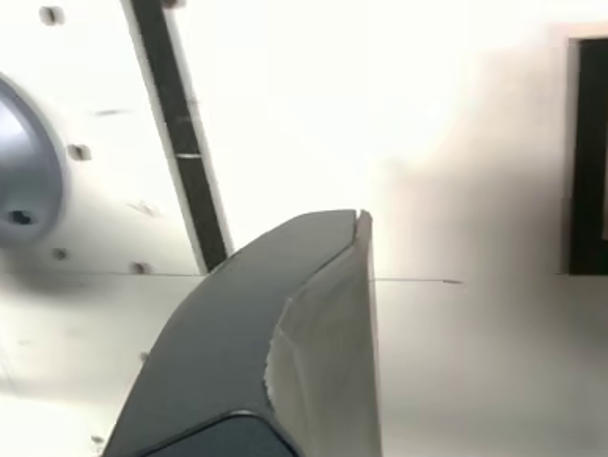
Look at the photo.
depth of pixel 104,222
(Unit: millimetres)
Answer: Close to 350 mm.
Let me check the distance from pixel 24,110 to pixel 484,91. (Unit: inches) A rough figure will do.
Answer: My estimate is 9 in.
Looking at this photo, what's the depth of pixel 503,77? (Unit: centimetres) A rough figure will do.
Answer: Close to 25 cm.
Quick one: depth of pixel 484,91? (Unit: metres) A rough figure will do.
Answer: It's 0.26 m away.
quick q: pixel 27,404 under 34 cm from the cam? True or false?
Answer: False.
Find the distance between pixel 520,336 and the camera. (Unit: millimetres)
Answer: About 301 mm.
